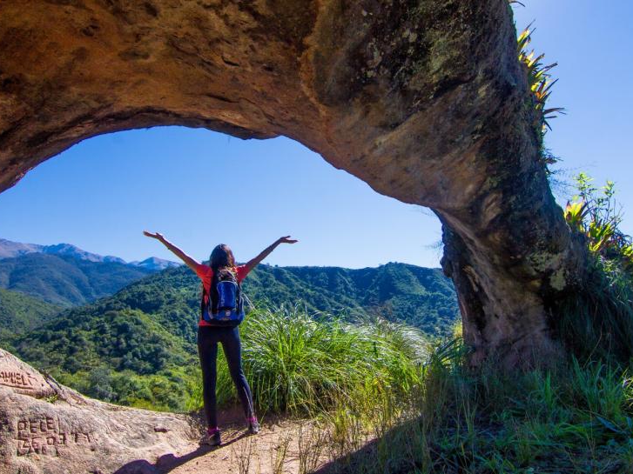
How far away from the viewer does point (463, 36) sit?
2906 mm

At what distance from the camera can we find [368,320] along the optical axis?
24.1 ft

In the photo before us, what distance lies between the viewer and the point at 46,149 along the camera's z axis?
320 centimetres

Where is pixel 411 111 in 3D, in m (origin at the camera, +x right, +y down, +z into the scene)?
(0.64, -0.85, 3.10)

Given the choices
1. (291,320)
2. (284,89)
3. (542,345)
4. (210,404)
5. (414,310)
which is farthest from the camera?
(414,310)

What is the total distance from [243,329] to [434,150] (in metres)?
3.79

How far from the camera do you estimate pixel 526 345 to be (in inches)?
187

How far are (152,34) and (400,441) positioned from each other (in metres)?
2.88

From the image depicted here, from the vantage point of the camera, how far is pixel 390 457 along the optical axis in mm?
2785

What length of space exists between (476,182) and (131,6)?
9.46 ft

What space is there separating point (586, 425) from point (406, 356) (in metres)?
3.59

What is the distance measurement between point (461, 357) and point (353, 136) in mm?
3045

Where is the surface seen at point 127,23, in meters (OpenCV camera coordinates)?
(-1.01, -1.15, 2.45)

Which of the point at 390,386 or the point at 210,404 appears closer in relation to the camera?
the point at 210,404

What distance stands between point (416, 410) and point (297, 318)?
303cm

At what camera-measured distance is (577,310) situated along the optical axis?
15.5 ft

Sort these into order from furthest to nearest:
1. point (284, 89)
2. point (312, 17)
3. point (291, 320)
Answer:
point (291, 320) > point (284, 89) > point (312, 17)

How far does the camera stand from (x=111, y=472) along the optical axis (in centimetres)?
336

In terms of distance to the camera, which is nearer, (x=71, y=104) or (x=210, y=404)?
(x=71, y=104)

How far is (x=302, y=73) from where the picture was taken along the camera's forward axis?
8.69 ft

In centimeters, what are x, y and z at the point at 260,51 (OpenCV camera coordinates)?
(-31, -104, 257)

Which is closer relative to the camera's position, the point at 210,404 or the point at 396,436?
the point at 396,436

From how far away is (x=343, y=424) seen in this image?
137 inches
